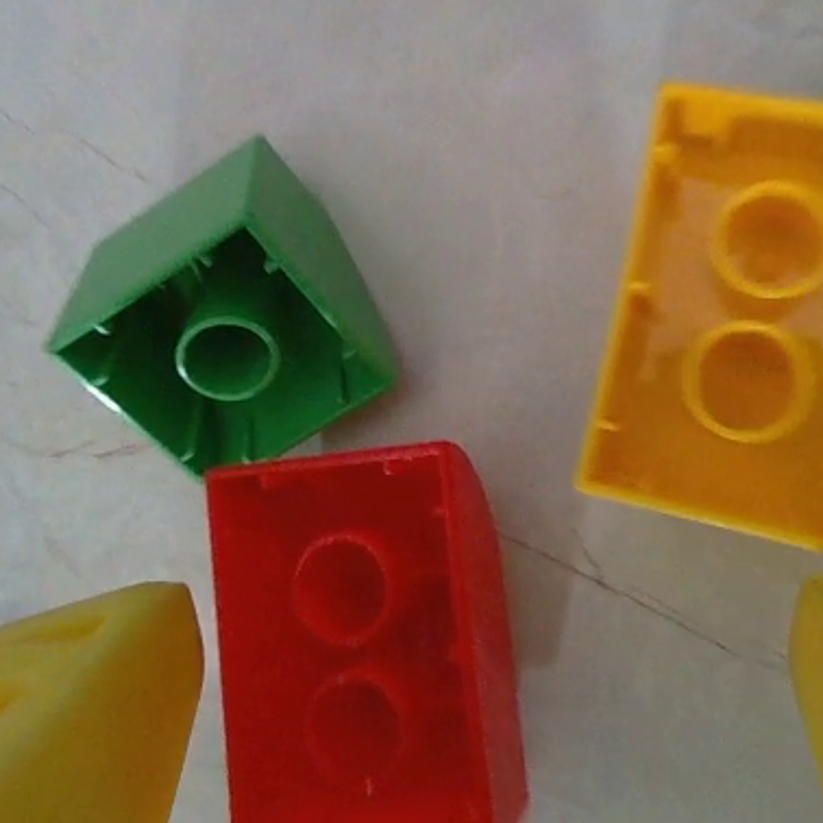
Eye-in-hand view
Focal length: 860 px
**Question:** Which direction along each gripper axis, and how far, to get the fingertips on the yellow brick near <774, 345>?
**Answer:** Right: 3.0 cm / up: 2.7 cm / forward: 1.4 cm.

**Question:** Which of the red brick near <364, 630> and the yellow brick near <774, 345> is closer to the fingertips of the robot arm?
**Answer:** The red brick.

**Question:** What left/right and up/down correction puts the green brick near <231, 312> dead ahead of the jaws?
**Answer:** Left: 3.3 cm / up: 2.4 cm.

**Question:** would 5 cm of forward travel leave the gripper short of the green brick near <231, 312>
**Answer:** Nope.

